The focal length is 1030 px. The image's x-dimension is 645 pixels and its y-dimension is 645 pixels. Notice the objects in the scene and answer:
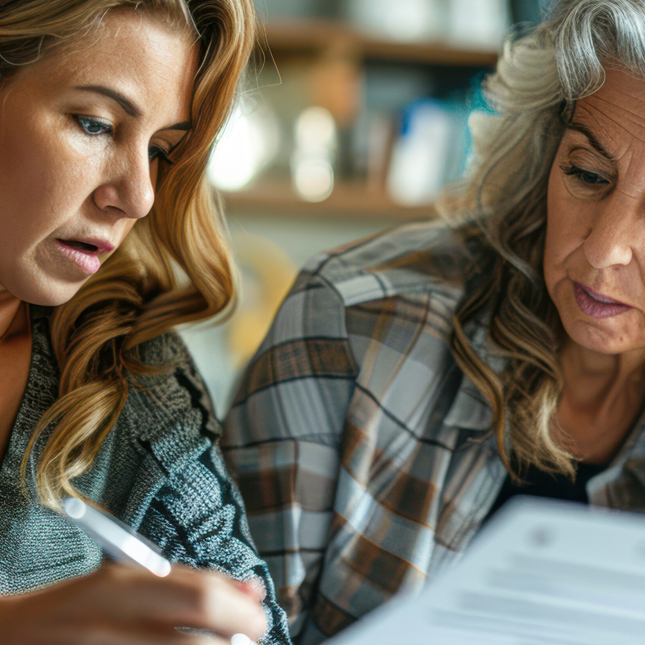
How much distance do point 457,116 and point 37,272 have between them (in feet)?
8.49

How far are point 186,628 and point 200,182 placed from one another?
568 mm

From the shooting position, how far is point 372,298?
3.79ft

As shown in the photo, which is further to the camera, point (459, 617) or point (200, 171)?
point (200, 171)

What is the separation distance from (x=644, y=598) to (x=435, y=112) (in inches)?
113

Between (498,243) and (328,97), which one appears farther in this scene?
(328,97)

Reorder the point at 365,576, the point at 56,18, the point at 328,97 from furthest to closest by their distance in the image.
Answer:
the point at 328,97 → the point at 365,576 → the point at 56,18

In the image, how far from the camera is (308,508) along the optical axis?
1.09 m

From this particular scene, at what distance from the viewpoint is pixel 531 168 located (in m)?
1.17

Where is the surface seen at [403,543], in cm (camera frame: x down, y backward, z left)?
(23, -108, -9)

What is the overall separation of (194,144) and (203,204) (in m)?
0.09

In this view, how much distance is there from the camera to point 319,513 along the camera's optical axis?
3.60ft

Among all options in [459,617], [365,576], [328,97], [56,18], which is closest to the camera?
[459,617]

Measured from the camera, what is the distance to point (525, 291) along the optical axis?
116 cm

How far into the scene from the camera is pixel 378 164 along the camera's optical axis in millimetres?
3306

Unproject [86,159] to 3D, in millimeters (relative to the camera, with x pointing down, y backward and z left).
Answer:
(-142, -899, 204)

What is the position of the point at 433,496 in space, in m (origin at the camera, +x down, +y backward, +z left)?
(0.19, -1.10, -0.12)

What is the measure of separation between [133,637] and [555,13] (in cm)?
81

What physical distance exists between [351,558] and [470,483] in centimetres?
15

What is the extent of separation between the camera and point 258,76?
3.80ft

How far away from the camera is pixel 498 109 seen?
1.23 meters

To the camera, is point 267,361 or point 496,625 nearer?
point 496,625

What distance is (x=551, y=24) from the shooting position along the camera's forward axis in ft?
3.58
